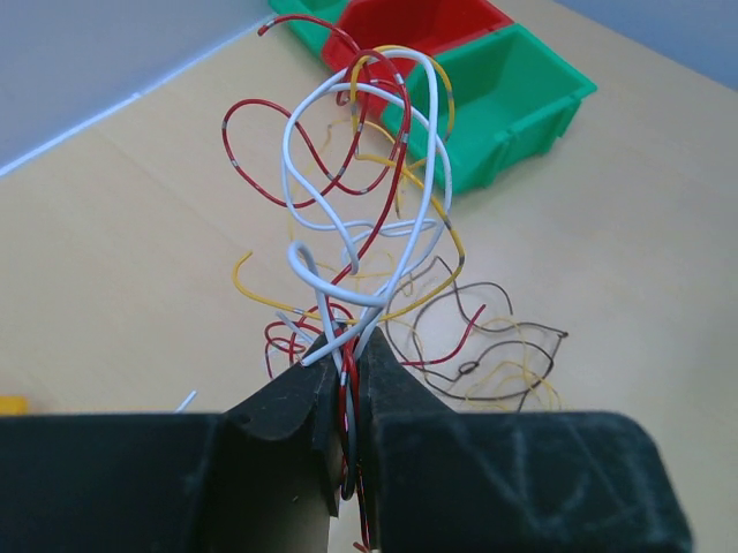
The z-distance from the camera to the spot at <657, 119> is 54.9 cm.
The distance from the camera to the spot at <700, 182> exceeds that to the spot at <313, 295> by 10.3 cm.
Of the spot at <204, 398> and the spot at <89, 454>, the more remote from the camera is the spot at <204, 398>.
